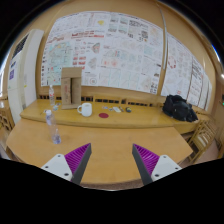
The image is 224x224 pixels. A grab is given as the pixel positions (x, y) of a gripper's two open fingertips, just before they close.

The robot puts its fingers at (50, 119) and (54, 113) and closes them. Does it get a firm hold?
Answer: Yes

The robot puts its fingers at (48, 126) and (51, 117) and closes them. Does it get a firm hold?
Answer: No

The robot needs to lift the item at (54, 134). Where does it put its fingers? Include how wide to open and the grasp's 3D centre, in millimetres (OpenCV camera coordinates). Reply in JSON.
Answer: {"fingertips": [[42, 118], [53, 113]], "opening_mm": 78, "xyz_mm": [-358, 23, 393]}

